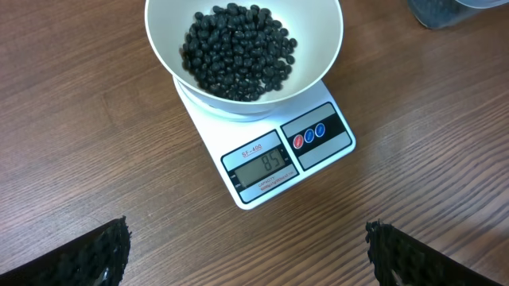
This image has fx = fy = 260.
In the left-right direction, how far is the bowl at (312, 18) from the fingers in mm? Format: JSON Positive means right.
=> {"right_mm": 58}
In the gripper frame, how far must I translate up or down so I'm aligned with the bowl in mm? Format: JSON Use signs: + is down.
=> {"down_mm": -72}
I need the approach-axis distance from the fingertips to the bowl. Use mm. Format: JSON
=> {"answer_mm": 222}
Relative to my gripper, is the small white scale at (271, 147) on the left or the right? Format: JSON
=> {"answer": "right"}
